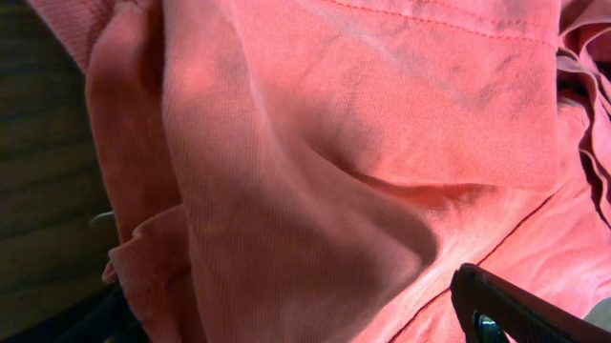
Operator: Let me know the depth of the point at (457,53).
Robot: 4.8 in or so.
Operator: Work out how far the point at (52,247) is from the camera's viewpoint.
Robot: 3.6 in from the camera.
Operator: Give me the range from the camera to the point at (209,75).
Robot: Around 3.3 in.
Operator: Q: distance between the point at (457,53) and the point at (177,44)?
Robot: They're about 4.0 in apart.
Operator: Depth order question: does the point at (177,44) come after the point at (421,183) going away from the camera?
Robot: no
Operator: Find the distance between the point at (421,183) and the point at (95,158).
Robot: ~4.4 in
